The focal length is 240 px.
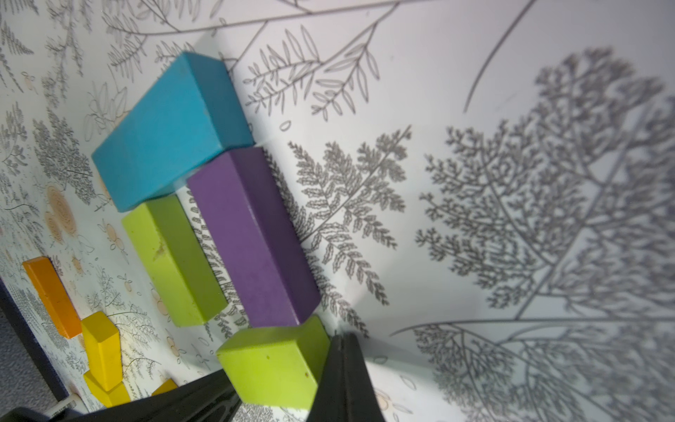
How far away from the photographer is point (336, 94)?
0.069 meters

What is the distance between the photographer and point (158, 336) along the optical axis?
18.0 cm

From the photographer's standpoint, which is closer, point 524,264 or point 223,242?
point 524,264

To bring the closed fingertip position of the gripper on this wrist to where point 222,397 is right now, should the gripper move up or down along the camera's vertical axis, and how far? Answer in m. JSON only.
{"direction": "down", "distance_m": 0.037}

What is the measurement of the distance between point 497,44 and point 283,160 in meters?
0.065

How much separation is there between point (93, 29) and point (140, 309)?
0.168 meters

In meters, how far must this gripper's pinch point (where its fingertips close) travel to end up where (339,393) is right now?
0.030

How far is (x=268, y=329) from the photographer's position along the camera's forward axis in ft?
0.335

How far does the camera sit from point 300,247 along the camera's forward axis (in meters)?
0.089

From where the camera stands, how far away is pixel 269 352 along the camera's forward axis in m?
0.094

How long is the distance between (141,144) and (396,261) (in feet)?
0.346

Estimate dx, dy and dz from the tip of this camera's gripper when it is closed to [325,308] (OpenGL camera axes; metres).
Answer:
(-0.007, 0.014, -0.001)

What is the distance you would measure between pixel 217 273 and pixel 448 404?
0.373ft

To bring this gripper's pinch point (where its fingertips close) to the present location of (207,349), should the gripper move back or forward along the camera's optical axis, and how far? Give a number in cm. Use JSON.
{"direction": "forward", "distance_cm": 5.6}

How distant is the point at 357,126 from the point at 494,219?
0.044 m

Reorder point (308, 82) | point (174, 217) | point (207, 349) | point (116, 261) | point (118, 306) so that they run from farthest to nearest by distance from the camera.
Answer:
point (118, 306)
point (116, 261)
point (207, 349)
point (174, 217)
point (308, 82)

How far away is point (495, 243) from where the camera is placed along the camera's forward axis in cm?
6.3

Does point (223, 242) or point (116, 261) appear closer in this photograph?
point (223, 242)

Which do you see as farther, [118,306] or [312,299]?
[118,306]

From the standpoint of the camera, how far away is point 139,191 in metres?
0.103

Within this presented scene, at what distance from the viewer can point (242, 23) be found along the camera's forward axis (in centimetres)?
7.5

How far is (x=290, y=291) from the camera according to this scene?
8.1 cm

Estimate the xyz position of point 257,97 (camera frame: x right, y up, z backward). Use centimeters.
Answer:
(-2.9, 3.7, -8.1)

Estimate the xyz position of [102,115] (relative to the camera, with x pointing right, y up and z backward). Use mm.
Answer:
(-127, 48, -126)

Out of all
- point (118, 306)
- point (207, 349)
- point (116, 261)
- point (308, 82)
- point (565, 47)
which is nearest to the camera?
point (565, 47)

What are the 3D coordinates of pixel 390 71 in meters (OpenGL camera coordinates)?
(0.013, 0.034, -0.062)

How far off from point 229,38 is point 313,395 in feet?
0.405
